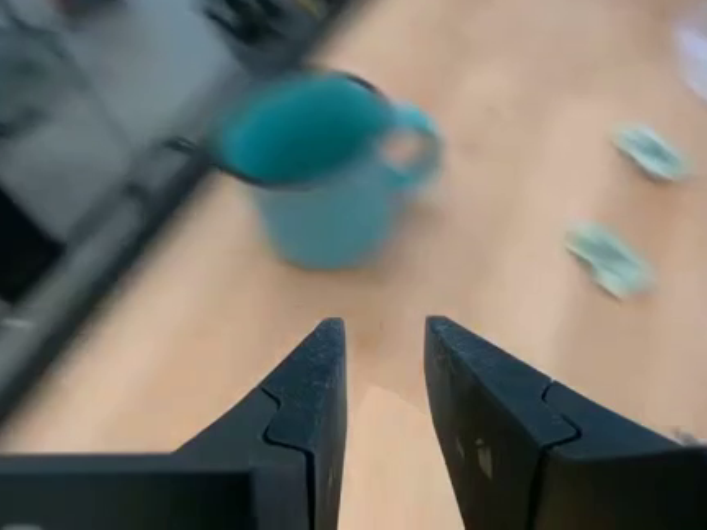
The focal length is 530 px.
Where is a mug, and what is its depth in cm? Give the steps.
Position in the image: (303, 139)
Edges: (283, 81), (387, 236)
Apparent size = √((387 - 283)² + (236 - 81)²) = 187 px
Real size ≈ 13.1 cm
Distance = focal length · real size / apparent size = 530 · 13.1 / 187 = 37.1 cm
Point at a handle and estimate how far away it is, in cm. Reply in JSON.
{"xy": [416, 172], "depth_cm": 38.8}
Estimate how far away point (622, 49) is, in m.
0.48
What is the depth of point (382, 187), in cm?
35.1
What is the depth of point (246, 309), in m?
0.37
